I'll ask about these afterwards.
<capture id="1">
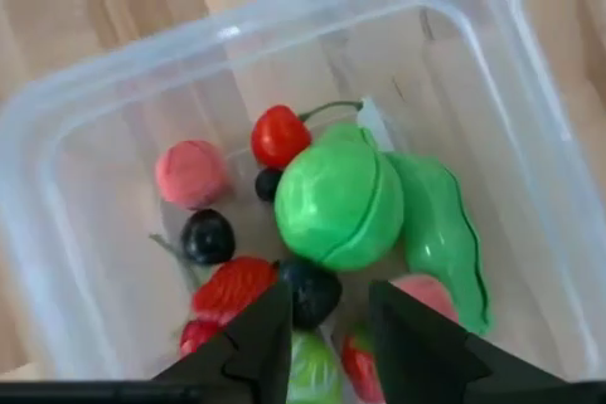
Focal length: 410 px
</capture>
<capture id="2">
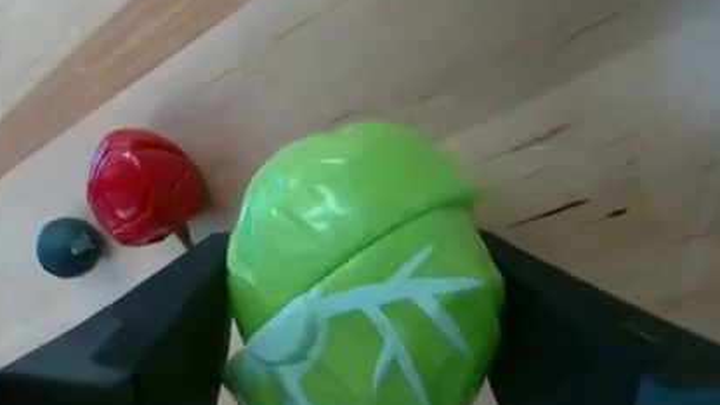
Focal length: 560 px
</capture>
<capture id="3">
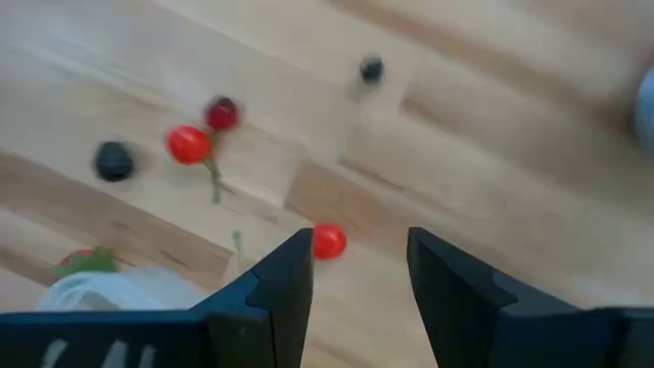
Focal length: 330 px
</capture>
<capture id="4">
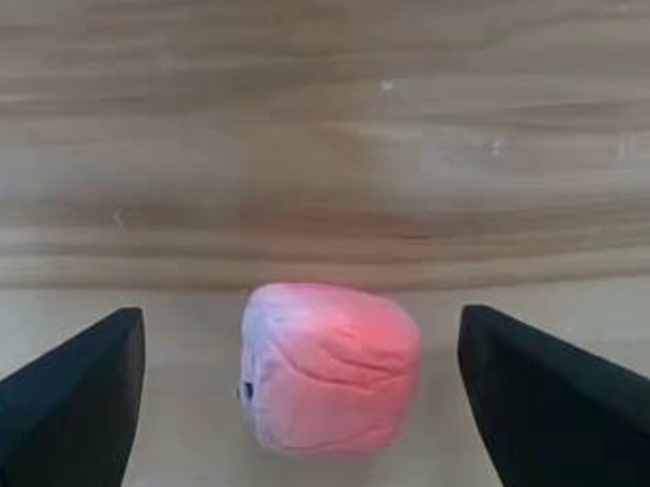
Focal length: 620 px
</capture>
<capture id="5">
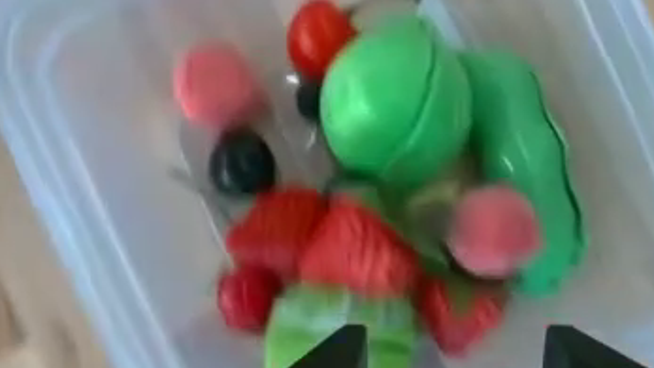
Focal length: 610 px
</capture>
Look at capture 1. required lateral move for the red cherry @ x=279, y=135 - left
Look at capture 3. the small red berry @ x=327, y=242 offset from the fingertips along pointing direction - 0.09 m
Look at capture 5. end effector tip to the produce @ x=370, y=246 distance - 0.08 m
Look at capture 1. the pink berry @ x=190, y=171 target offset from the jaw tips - left by 0.05 m, up by 0.02 m, forward by 0.06 m
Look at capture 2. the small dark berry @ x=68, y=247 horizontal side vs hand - left
